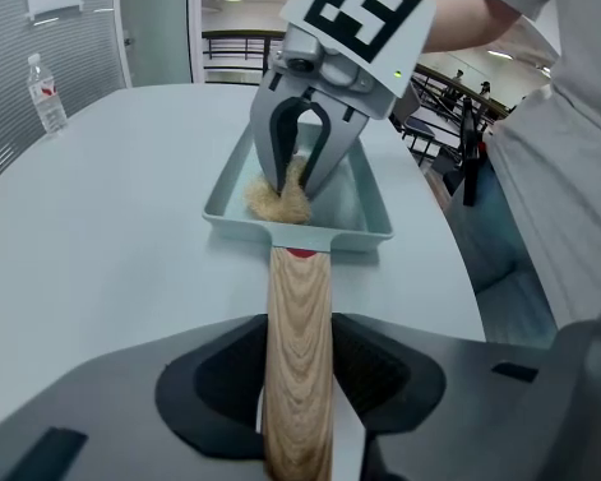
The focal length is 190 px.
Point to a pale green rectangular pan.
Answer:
(365, 227)

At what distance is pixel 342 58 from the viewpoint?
0.10 metres

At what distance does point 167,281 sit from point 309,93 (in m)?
0.20

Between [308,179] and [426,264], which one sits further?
[426,264]

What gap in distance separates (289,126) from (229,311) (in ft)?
0.57

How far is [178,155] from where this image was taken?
9.30 inches

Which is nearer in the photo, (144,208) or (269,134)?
(269,134)

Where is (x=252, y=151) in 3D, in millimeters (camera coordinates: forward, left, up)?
(255, 71, 129)

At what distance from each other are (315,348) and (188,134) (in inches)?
13.89

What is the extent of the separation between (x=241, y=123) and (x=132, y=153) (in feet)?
0.65

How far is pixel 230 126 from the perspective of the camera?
292mm

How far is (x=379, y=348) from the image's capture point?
7.4 cm

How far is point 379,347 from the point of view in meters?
0.07

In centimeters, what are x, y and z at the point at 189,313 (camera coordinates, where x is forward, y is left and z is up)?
(13.4, 8.5, -5.8)

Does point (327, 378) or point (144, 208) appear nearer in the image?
point (327, 378)

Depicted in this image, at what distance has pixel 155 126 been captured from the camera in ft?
0.91

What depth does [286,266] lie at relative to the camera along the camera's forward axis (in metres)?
0.13

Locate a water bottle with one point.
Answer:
(46,93)

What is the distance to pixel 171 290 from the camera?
14.1 cm
